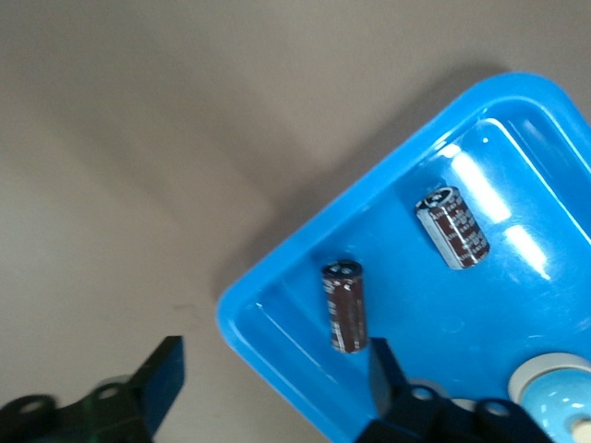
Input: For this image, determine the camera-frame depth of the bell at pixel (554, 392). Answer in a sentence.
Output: The bell at pixel (554, 392) appears at a camera distance of 9.8 in.
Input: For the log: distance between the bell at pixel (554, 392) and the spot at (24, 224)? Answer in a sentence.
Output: The direct distance between the bell at pixel (554, 392) and the spot at (24, 224) works out to 16.8 in.
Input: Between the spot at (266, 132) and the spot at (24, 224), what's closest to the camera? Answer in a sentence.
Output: Of the spot at (266, 132) and the spot at (24, 224), the one in front from the camera's view is the spot at (266, 132).
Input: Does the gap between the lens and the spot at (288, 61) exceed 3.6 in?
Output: Yes.
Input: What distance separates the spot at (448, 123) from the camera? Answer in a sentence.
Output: Along the camera's viewing axis, the spot at (448, 123) is 7.8 in out.
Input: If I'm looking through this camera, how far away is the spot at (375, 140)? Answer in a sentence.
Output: The camera sees the spot at (375, 140) at a depth of 9.4 in.
